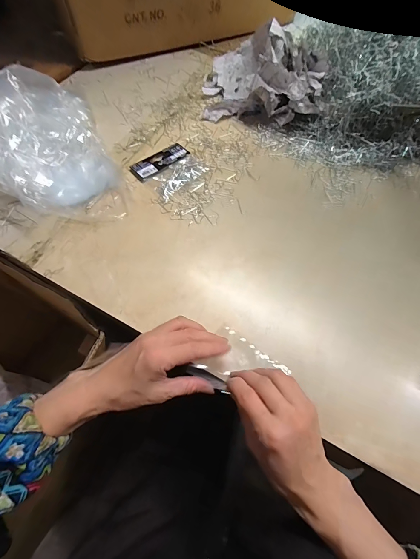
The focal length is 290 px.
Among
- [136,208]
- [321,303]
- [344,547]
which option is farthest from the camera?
[136,208]

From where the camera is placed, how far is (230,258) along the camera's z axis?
16.01 inches

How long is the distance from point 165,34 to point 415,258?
0.64 m

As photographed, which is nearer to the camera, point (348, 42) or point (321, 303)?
point (321, 303)

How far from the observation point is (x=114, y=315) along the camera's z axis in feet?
1.19

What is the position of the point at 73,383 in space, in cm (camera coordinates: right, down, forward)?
(-13.9, 10.6, 29.1)

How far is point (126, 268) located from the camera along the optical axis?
0.39 meters

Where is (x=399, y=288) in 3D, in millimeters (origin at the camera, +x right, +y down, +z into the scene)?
(262, 13, 395)

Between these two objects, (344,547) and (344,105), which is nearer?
(344,547)

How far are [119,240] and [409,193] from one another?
46.5 cm

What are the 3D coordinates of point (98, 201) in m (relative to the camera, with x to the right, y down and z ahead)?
(-0.173, -0.122, 0.444)

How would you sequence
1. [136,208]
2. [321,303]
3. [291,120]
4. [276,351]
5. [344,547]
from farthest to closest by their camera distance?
[291,120] → [136,208] → [321,303] → [276,351] → [344,547]

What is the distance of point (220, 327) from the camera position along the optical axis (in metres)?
0.36

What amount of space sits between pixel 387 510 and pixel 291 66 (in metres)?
1.13

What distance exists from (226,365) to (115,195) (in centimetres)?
30.9

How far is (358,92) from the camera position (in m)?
0.44

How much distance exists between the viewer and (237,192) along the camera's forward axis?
0.46 m

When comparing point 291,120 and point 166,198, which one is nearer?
point 166,198

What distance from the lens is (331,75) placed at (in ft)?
1.51

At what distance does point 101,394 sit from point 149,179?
0.33 meters

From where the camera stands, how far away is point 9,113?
403 millimetres

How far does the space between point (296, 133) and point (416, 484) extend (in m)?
0.53

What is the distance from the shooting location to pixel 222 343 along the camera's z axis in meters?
0.31
